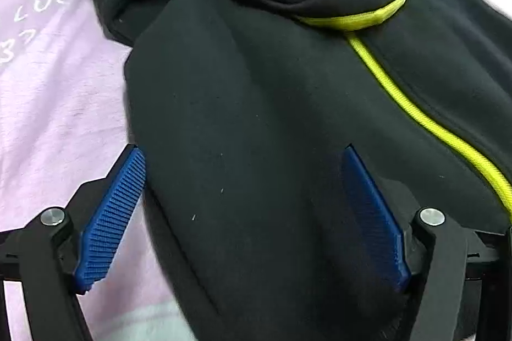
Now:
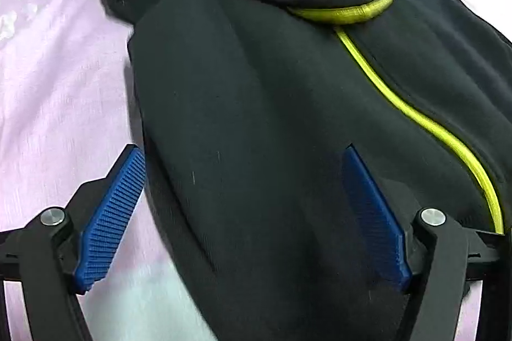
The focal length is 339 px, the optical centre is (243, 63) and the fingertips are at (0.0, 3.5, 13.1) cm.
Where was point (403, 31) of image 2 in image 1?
[418, 32]
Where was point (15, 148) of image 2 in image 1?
[14, 182]
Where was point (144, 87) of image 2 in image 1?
[140, 110]
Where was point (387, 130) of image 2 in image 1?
[400, 140]
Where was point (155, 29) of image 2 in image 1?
[153, 45]
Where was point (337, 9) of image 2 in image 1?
[349, 16]
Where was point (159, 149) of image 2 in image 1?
[154, 180]
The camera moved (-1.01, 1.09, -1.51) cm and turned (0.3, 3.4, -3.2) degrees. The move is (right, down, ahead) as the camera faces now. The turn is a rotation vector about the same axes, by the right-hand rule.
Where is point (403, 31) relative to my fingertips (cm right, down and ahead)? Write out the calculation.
In image 1: (418, 32)
Lens distortion: noticeable, but triangulation still works here
Corrected for the turn = (418, 32) rotated by (-0.3, -3.4, 3.2) degrees = (395, 44)
Disparity in y = 44 - 31 = 13 px
Pixels from centre = 44 - 63 = -19 px
Depth = (focal length · move down - pixels from centre · move ahead) / disparity = (339 · 1.09 - (-19) · (-1.51)) / 13 = (369.51 - 28.69) / 13 = 340.82 / 13 = 26.2 cm
Right of the camera ≈ 13.4 cm
Down from the camera ≈ -2.6 cm
Offset = (right, down, depth) - fingertips = (13.4, -2.6, 26.2) - (0.0, 3.5, 13.1) = (13.4, -6.1, 13.1) cm
Between the fingers? no
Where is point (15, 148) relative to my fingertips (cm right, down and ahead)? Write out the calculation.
In image 1: (14, 182)
Lens distortion: too large to triangulate
Depth by eye ≈ 15.7 cm
Right of the camera ≈ -13.1 cm
Down from the camera ≈ 4.9 cm
Offset = (right, down, depth) - fingertips = (-13.1, 4.9, 15.7) - (0.0, 3.5, 13.1) = (-13.1, 1.4, 2.6) cm
Between the fingers? no
